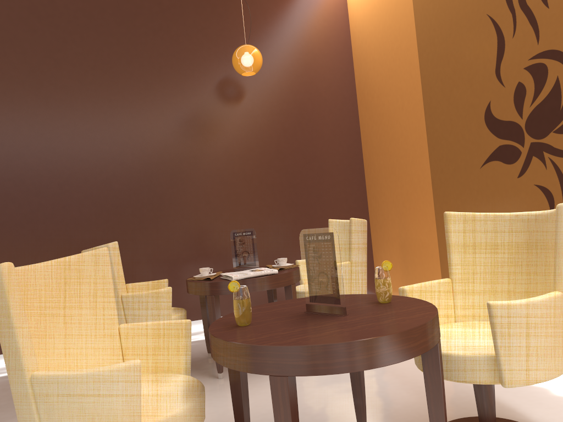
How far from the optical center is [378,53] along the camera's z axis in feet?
15.9

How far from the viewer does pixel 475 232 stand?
2.47 metres

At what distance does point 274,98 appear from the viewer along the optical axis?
5.37 metres

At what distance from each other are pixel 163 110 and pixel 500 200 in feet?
11.1

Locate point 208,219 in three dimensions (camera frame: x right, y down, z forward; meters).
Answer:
(-0.77, 0.09, 5.14)

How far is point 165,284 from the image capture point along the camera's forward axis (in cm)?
385

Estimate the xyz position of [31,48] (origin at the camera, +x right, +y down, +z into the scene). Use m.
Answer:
(-2.38, -1.55, 4.64)

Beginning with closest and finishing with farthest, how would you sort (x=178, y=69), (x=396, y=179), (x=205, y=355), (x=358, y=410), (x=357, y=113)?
(x=358, y=410), (x=205, y=355), (x=396, y=179), (x=178, y=69), (x=357, y=113)

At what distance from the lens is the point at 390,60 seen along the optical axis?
15.1 feet

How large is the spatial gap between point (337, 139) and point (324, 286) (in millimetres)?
3787

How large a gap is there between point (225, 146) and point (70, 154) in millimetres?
1542

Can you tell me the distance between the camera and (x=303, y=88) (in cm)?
544

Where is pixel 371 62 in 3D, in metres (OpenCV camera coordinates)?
(0.93, -1.54, 5.06)

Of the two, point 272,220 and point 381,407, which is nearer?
point 381,407

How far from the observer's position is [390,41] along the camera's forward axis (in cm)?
456

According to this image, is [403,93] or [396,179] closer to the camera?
[403,93]

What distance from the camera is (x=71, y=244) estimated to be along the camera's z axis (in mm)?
4689

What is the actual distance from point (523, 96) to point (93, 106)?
3.84 metres

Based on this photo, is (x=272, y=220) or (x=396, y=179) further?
(x=272, y=220)

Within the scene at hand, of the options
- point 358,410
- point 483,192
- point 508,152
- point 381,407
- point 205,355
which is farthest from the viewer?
point 205,355

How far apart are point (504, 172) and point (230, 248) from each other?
9.64ft

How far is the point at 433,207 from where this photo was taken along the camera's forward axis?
13.3 feet

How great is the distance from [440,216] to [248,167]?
2175 mm
